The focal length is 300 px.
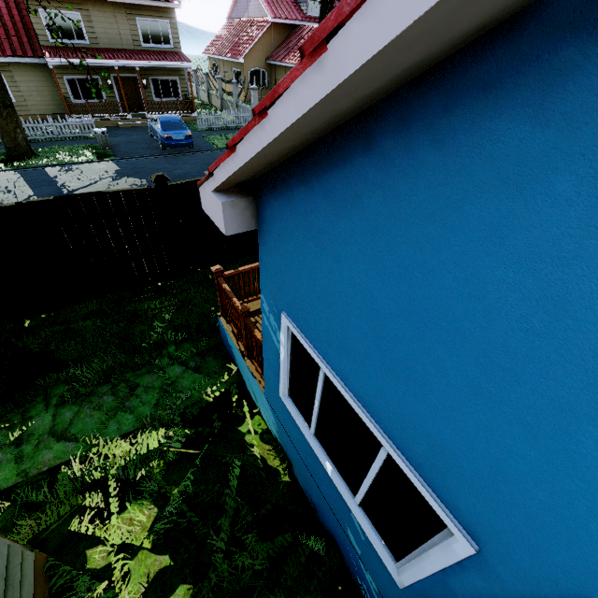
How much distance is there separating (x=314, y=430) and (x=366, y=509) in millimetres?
816

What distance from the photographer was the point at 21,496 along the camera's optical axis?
4098 mm

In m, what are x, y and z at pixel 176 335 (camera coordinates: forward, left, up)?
(6.09, 2.50, -0.75)

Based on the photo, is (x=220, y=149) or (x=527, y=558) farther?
(x=220, y=149)

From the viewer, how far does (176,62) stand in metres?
19.4

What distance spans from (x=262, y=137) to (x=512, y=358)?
145 centimetres

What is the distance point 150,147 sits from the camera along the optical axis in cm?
1702

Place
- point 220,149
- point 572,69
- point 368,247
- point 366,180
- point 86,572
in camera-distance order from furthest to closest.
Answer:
point 220,149
point 86,572
point 368,247
point 366,180
point 572,69

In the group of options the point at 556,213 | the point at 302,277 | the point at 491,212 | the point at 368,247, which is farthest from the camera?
the point at 302,277

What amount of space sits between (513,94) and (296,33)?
3629 centimetres

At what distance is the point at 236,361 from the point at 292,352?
110 inches

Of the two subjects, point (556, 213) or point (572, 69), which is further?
point (556, 213)

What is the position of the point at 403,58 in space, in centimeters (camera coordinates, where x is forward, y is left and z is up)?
(88, -31, 71)

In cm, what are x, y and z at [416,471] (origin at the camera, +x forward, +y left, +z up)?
(177, -69, -102)

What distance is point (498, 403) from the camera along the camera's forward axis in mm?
1165

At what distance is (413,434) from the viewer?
1.68m

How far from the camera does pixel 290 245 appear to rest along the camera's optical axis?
7.39 feet

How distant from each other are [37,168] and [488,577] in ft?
63.7

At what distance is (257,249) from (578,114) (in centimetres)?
814

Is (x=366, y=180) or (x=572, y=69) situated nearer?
(x=572, y=69)

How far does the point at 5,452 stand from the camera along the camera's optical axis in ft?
14.3

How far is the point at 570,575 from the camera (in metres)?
1.13

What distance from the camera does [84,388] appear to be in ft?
16.6
